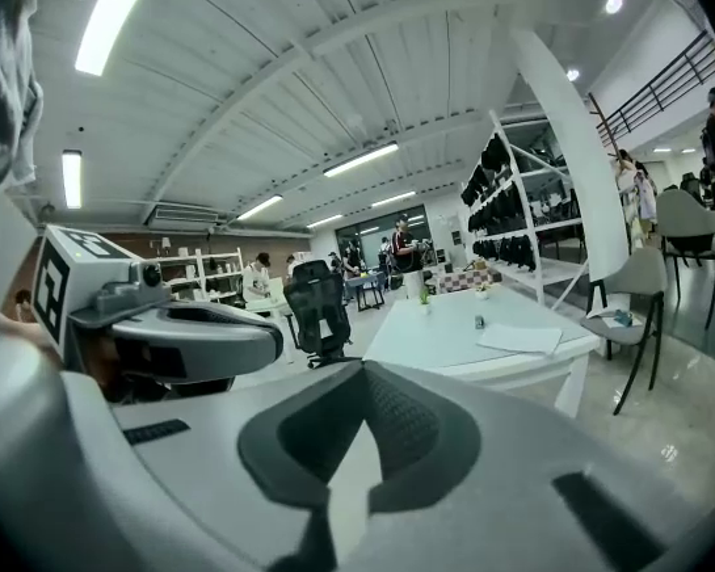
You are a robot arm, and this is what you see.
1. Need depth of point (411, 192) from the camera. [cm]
434.0 cm, roughly.
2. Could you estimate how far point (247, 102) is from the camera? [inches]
Estimated at 48.3 in.
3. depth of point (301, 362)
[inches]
Roughly 96.0 in from the viewpoint.
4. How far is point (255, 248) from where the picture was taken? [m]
About 4.971 m.
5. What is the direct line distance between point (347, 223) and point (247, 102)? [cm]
Roughly 371.5 cm.
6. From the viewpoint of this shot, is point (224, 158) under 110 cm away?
nope
